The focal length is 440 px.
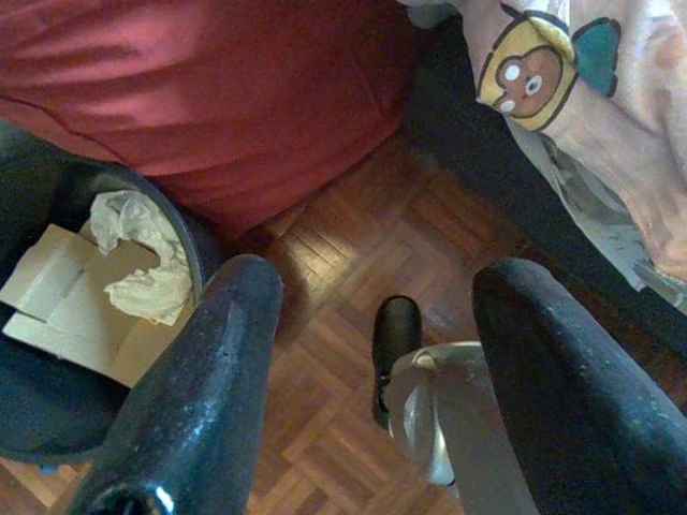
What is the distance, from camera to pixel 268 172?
49.2 cm

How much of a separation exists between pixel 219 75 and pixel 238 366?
31.6cm

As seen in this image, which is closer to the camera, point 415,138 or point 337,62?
point 337,62

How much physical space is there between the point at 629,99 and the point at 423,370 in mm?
222

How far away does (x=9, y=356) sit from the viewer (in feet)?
1.614

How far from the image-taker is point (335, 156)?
21.54 inches

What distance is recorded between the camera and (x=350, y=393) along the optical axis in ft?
2.115

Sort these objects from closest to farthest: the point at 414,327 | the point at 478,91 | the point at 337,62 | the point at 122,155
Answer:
the point at 478,91 < the point at 122,155 < the point at 337,62 < the point at 414,327

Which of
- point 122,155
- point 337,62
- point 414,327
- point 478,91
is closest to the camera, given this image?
point 478,91

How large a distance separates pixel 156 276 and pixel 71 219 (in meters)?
0.122

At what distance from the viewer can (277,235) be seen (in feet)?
2.151

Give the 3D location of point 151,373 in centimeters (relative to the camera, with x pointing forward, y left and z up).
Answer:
(6.3, 2.8, -1.7)

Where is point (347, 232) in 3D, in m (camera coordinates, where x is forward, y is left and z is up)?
(0.651, -0.006, 0.038)

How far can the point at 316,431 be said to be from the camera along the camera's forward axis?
2.117 ft

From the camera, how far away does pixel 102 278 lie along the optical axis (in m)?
0.531

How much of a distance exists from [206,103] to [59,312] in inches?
13.14

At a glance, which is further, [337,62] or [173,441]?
[337,62]

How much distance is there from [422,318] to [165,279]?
1.182 ft

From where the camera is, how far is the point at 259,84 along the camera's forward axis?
36.2 cm

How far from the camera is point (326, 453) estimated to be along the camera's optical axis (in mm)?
644

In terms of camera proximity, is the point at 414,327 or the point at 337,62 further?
the point at 414,327

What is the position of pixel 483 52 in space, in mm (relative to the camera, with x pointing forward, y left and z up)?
(288, -95, 139)

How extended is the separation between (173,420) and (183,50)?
0.296 meters
